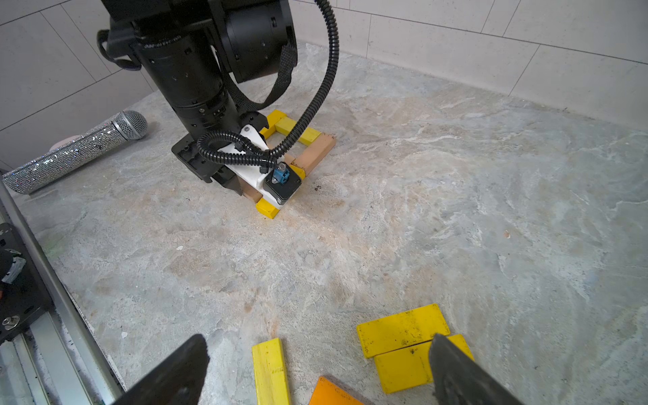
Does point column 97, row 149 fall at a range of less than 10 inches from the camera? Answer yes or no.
No.
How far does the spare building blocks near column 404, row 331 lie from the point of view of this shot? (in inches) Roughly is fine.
9 inches.
